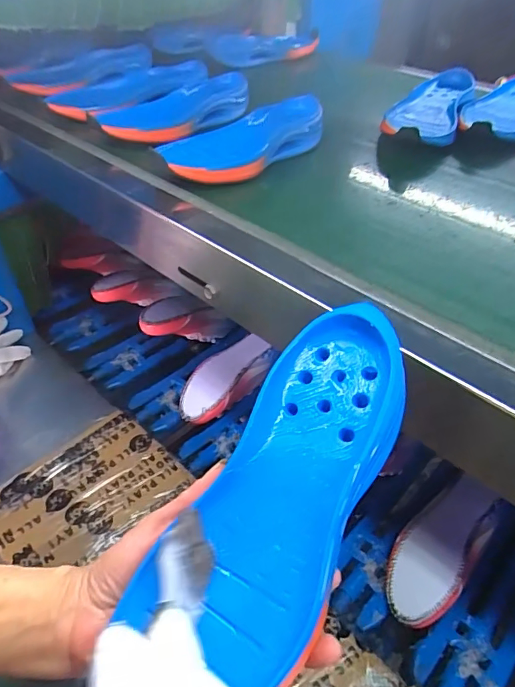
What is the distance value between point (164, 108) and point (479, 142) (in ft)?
1.373

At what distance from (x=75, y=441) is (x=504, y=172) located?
0.692 meters

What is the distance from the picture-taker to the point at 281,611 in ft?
0.810

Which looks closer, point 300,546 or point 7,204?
point 300,546

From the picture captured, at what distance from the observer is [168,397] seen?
827 millimetres

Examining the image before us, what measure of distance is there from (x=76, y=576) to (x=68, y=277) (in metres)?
0.809

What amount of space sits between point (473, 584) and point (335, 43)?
4.058ft

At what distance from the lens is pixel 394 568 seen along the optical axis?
0.601 meters

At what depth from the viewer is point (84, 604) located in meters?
0.272

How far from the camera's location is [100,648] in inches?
7.61

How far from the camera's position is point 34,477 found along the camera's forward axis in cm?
68.1

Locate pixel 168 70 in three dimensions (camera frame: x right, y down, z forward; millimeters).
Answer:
(-138, -422, 736)

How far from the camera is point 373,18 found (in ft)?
3.991

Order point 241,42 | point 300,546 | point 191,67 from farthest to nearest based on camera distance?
point 241,42 > point 191,67 > point 300,546

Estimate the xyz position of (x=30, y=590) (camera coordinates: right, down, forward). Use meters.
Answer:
(-0.135, 0.147, 0.283)

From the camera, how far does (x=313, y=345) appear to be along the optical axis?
30.4 cm

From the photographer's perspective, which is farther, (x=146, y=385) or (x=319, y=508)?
(x=146, y=385)

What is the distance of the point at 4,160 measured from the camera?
74.1cm

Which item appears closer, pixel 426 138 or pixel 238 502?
pixel 238 502

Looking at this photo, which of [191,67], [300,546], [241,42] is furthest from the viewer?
[241,42]

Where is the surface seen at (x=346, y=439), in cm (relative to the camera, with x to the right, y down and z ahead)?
(5.2, 5.6, 27.9)

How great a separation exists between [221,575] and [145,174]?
45.7cm

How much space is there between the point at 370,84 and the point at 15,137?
539 millimetres
